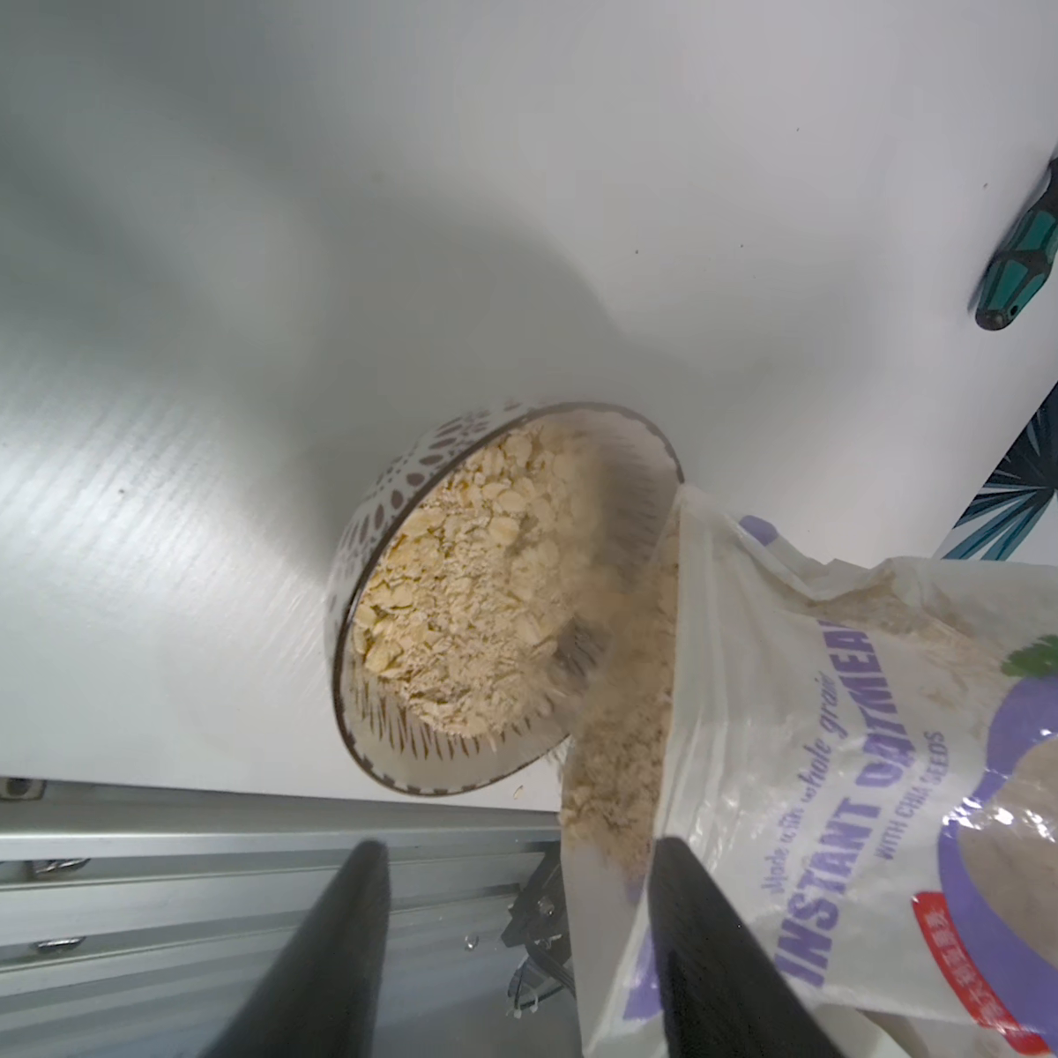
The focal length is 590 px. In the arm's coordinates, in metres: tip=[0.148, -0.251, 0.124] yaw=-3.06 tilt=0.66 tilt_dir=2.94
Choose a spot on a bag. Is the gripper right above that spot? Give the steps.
Bag: at (973, 755)
Where the gripper would land: (279, 518)
Gap right in the image: about 0.100 m
Gap up in the image: about -0.020 m
Image right, in the arm's axes = (cos(yaw), sin(yaw)) = (cos(-3.06), sin(-3.06)) = (-0.997, -0.082)
Image up, in the arm's axes = (-sin(yaw), cos(yaw)) = (0.082, -0.997)
Move = gap right * image right + gap up * image up = 0.100 * (-0.997, -0.082) + (-0.020) * (0.082, -0.997) = (-0.101, 0.012) m
New position = tip + move = (0.148, -0.251) + (-0.101, 0.012) = (0.047, -0.239) m
Distance to move = sqrt((-0.101)^2 + 0.012^2) = 0.102 m
Lined up (within 0.02 m)? 0.102 >= 0.02, so no
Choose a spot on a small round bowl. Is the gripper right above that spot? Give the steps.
Small round bowl: at (421, 762)
Where the gripper would land: (279, 518)
Gap right in the image: about 0.010 m
Gap up in the image: about -0.054 m
Image right, in the arm's axes = (cos(yaw), sin(yaw)) = (cos(-3.06), sin(-3.06)) = (-0.997, -0.082)
Image up, in the arm's axes = (-sin(yaw), cos(yaw)) = (0.082, -0.997)
Move = gap right * image right + gap up * image up = 0.010 * (-0.997, -0.082) + (-0.054) * (0.082, -0.997) = (-0.014, 0.053) m
New position = tip + move = (0.148, -0.251) + (-0.014, 0.053) = (0.134, -0.198) m
Distance to move = sqrt((-0.014)^2 + 0.053^2) = 0.055 m
Lined up (within 0.02 m)? 0.055 >= 0.02, so no
